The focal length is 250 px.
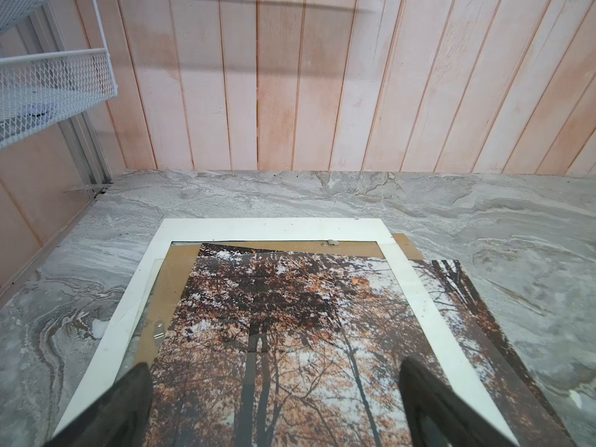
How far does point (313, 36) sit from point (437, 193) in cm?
30.9

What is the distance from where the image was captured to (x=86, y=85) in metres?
0.248

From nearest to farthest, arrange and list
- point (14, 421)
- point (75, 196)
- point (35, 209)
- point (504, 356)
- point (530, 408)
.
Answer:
point (14, 421) → point (530, 408) → point (504, 356) → point (35, 209) → point (75, 196)

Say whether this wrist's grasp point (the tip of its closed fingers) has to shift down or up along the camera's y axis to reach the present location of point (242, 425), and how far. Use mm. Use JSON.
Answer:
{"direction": "down", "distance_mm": 73}

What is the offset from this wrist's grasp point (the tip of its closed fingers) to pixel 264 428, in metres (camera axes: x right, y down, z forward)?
(-0.013, 0.074, 0.070)

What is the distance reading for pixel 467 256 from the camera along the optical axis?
329mm

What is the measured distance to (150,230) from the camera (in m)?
0.308

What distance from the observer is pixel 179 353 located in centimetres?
19.2

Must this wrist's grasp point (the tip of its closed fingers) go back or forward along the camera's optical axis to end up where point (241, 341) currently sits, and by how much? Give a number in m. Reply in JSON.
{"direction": "forward", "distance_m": 0.114}

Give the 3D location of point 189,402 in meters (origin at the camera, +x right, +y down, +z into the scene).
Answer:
(-0.077, 0.118, 0.167)

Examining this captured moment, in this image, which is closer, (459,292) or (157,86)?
(459,292)

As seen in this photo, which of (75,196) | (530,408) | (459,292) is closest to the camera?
(530,408)

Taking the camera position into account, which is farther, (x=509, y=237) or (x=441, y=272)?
(x=509, y=237)

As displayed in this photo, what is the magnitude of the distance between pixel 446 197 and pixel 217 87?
0.411 metres

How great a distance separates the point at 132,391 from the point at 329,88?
446 millimetres

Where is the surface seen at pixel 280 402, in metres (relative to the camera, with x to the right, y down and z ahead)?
(-0.013, 0.119, 0.175)

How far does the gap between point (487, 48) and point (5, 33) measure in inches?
26.02

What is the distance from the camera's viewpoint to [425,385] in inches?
3.17

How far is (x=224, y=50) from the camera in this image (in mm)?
374

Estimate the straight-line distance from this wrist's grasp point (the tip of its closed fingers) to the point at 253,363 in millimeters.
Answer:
117

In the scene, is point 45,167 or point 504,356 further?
point 45,167

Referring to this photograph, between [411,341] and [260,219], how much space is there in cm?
21.9

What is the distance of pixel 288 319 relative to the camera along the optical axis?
0.745 ft

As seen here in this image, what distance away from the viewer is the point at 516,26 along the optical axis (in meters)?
0.420

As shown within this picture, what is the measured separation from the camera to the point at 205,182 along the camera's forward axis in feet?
1.362

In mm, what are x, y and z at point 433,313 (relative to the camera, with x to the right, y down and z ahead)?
(126, 80, 248)
